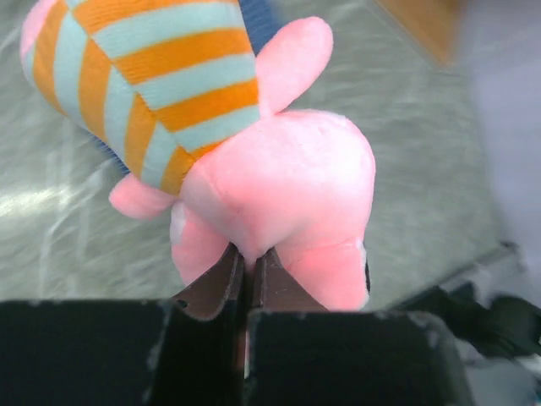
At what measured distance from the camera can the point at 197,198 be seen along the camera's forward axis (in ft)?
0.41

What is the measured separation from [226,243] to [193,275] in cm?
2.6

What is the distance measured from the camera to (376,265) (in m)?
0.51

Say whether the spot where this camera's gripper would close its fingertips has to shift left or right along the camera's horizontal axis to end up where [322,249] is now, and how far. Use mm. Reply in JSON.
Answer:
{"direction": "right", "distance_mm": 29}

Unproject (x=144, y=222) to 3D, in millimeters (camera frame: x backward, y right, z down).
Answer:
(-356, -134, 19)

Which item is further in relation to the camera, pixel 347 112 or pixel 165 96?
pixel 347 112

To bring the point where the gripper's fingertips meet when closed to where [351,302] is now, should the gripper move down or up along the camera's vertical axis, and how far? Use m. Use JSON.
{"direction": "down", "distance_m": 0.024}

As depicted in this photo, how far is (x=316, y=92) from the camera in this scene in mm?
482

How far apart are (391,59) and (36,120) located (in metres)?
0.53

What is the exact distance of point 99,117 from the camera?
114mm

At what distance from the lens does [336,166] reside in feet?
0.44

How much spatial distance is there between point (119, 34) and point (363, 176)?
10.3 centimetres

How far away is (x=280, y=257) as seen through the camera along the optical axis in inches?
5.51

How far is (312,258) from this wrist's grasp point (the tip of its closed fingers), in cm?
2.6

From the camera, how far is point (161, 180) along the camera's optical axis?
4.92 inches

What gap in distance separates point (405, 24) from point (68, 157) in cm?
57.3

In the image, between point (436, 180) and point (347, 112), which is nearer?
point (347, 112)

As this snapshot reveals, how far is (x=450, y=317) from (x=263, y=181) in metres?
0.54

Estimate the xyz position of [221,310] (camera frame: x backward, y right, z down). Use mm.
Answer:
(-66, -10, 21)

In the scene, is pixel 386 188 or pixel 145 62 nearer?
pixel 145 62

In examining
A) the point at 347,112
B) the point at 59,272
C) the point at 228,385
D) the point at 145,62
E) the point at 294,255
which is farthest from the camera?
the point at 347,112

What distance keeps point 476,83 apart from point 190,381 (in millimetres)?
854

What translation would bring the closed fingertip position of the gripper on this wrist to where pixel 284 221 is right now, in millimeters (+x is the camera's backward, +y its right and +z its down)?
(24, 12, -12)

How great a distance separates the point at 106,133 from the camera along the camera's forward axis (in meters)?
0.12

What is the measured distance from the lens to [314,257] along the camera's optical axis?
5.68 inches

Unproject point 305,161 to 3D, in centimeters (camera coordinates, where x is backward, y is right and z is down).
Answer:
(-12.7, 1.4, -1.7)

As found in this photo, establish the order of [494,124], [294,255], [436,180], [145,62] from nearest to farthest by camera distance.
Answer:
1. [145,62]
2. [294,255]
3. [436,180]
4. [494,124]
